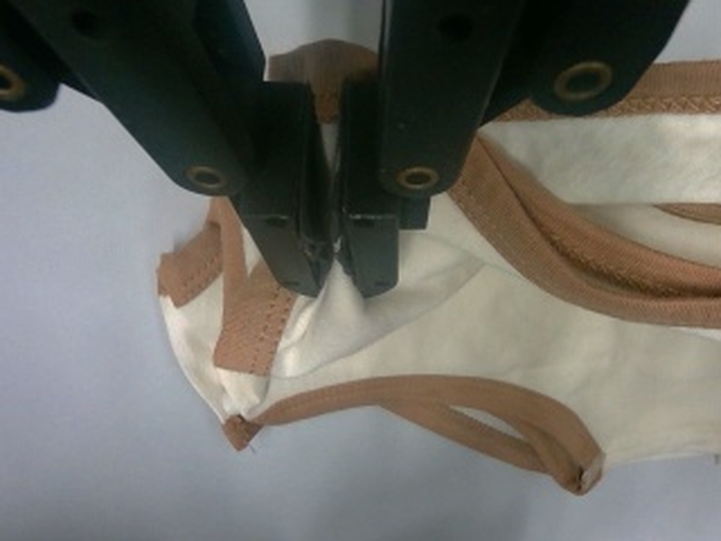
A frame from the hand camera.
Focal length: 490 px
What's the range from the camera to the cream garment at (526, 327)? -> 0.176 m.
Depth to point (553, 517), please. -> 0.207 m.
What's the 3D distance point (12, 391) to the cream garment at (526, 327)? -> 0.172 m.
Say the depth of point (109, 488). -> 0.175 m.
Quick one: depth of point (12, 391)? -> 0.160 m.
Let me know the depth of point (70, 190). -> 0.145 m.
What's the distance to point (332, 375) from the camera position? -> 0.171 m.
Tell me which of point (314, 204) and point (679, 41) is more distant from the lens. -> Point (679, 41).
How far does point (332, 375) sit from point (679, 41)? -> 0.160 m.
